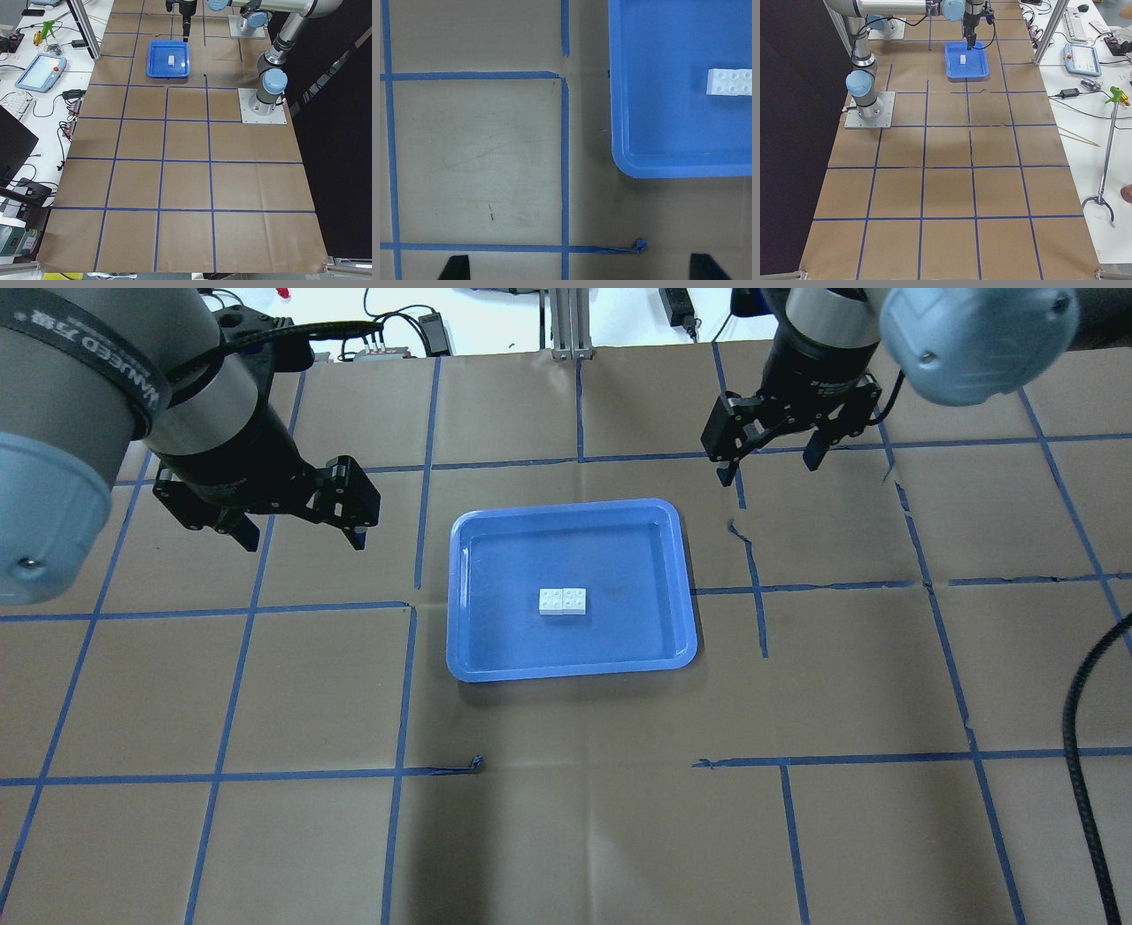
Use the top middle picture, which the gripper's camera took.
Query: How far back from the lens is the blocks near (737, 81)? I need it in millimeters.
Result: About 450 mm.
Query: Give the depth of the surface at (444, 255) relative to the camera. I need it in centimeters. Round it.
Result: Somewhere near 51 cm.
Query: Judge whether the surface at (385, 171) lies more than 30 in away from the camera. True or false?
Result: false
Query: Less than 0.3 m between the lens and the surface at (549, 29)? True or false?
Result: false
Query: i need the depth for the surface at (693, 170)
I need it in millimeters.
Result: Depth: 452 mm.
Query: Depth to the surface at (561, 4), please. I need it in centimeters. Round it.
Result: Its depth is about 46 cm.
